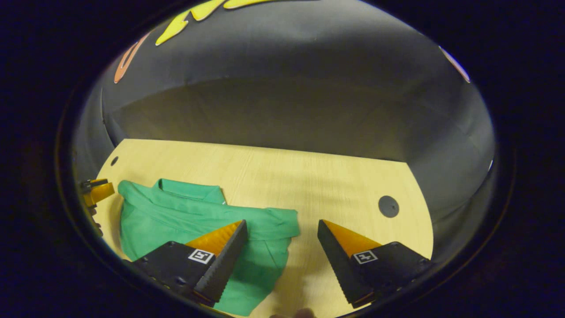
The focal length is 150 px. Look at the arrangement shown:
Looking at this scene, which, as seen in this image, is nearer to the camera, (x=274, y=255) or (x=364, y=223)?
(x=274, y=255)

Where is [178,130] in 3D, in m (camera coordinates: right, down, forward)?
(-0.257, -0.092, 0.270)

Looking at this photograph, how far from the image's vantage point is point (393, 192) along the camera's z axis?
223 mm

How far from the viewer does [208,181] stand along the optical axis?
0.233 m

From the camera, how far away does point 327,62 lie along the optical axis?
0.129m

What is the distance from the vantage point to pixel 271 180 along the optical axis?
24.3cm

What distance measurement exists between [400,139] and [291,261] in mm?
323

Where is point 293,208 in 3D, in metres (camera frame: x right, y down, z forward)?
(0.015, 0.078, 0.204)

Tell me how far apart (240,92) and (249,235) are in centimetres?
23.3

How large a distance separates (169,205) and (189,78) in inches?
9.78

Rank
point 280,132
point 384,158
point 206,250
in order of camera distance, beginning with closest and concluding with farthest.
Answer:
point 206,250, point 280,132, point 384,158

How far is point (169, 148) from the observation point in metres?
0.296

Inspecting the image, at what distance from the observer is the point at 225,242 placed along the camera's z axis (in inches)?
3.74

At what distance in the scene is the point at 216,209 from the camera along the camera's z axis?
185mm

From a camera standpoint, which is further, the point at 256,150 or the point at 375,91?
the point at 256,150

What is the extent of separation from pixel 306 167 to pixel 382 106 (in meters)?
0.192

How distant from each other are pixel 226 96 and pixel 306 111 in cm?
13.4

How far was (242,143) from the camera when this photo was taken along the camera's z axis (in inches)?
11.76

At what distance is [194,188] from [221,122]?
150 mm

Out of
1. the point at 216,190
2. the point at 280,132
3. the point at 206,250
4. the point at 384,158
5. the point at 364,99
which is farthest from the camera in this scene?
the point at 384,158

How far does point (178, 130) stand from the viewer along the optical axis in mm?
272

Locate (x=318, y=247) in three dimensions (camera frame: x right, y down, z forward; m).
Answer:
(0.049, 0.131, 0.157)

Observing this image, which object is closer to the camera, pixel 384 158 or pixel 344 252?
pixel 344 252
